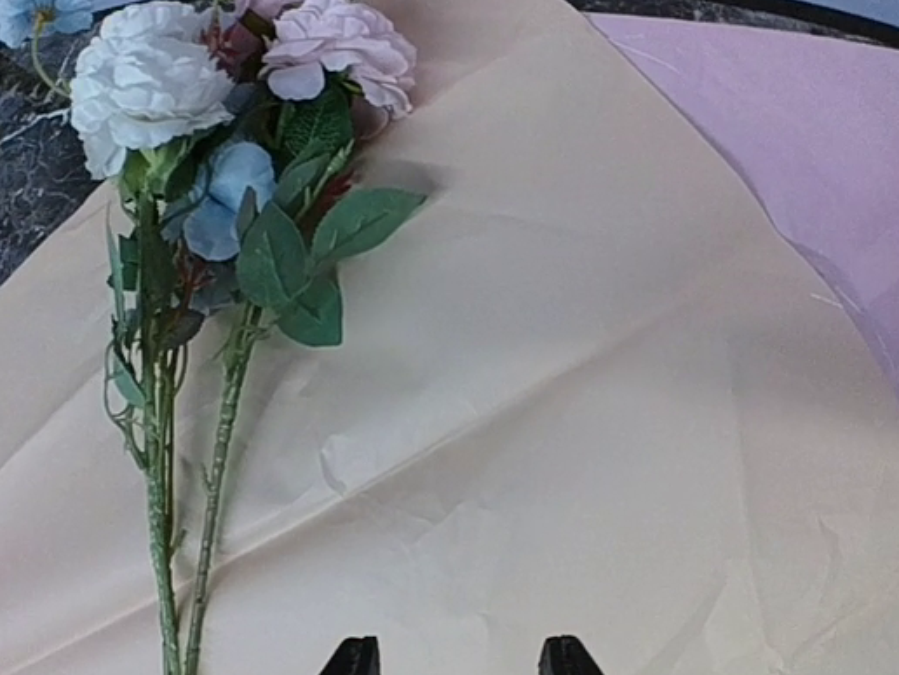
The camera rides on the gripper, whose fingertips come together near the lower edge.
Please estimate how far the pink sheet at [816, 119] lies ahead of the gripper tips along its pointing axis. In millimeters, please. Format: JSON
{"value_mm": 192}
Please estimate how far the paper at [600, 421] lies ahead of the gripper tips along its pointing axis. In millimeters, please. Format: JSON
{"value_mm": 126}
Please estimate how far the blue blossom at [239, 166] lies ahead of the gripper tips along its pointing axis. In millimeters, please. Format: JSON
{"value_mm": 184}
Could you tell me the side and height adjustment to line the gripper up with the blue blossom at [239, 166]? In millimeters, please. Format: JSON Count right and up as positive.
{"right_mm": -94, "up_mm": 61}
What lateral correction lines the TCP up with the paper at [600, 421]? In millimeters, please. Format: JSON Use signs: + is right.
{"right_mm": 52}
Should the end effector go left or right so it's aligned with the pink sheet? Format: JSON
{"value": "right"}
